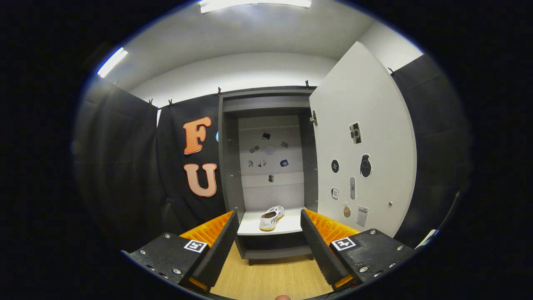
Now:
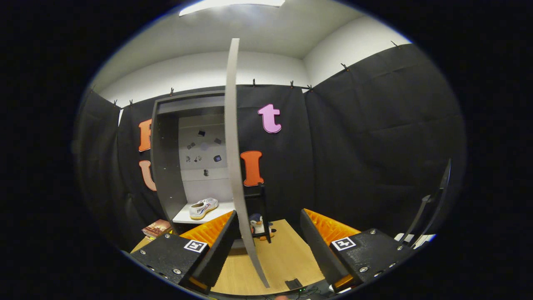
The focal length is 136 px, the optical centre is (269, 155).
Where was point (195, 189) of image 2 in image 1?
[257, 196]
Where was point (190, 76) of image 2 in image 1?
[237, 76]
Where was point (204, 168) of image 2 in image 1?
[269, 173]
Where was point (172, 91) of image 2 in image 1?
[220, 90]
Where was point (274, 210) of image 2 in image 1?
hidden
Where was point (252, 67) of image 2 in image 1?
[301, 68]
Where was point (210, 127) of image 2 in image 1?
[276, 130]
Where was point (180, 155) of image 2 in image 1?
[241, 159]
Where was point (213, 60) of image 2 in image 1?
[258, 61]
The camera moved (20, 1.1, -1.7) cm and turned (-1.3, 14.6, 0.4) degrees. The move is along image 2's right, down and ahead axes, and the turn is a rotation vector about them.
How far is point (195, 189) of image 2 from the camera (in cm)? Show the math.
In image 1: (257, 196)
Lens distortion: too large to triangulate
Depth: about 71.7 cm
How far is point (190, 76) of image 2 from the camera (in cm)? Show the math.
In image 1: (237, 76)
Lens distortion: too large to triangulate
Depth: about 90.7 cm
